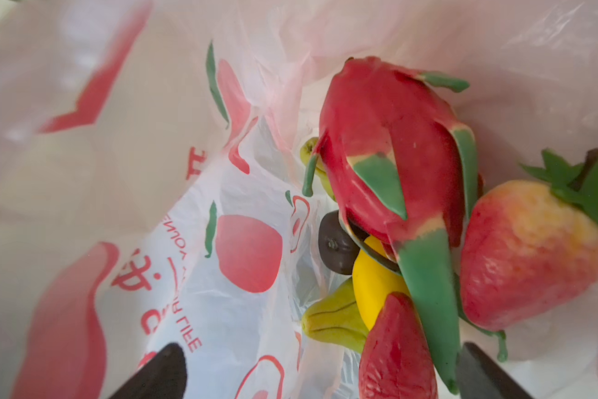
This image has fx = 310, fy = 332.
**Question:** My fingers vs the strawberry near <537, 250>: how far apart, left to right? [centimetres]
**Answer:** 9.2 cm to the right to line up with the strawberry near <537, 250>.

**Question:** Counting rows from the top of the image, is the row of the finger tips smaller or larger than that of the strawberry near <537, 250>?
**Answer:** The row number is larger for the finger tips.

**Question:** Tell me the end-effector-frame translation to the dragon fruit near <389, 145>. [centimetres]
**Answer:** The TCP reaches the dragon fruit near <389, 145> after a tool-frame translation of 4.0 cm to the right, 3.1 cm up and 9.5 cm forward.

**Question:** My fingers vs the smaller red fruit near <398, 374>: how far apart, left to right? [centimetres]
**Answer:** 4.5 cm to the right to line up with the smaller red fruit near <398, 374>.

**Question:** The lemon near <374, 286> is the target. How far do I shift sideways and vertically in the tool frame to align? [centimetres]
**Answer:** The sideways and vertical offset from the gripper's axis to the lemon near <374, 286> is 4.4 cm to the right and 7.7 cm down.

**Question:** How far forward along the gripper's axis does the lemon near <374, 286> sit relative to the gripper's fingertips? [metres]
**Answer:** 0.109 m along the approach axis.

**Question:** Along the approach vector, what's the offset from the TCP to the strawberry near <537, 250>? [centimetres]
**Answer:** The strawberry near <537, 250>: 3.9 cm.

